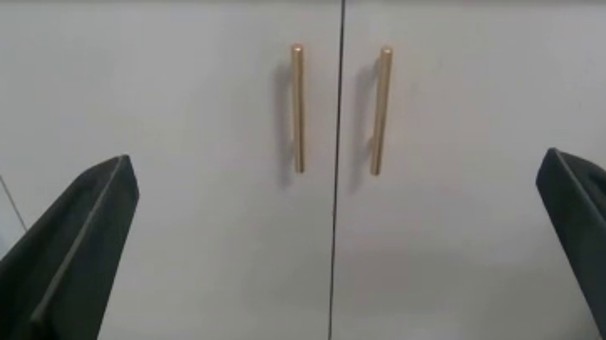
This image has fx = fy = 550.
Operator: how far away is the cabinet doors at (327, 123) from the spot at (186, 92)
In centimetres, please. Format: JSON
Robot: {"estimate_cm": 15.1}
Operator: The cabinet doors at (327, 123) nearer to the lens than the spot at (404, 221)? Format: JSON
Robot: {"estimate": true}
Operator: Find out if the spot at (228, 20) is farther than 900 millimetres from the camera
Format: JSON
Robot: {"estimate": false}
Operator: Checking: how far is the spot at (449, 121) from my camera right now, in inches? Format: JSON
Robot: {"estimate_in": 22.6}
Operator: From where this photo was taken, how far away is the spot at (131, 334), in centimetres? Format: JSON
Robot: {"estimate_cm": 84.9}
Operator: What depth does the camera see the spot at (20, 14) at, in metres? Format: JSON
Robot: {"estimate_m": 0.515}
